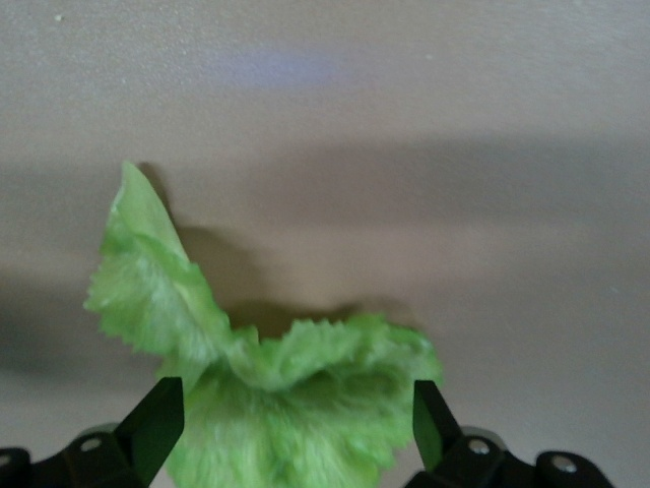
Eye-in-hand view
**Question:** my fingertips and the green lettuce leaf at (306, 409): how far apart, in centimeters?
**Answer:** 0.9 centimeters.

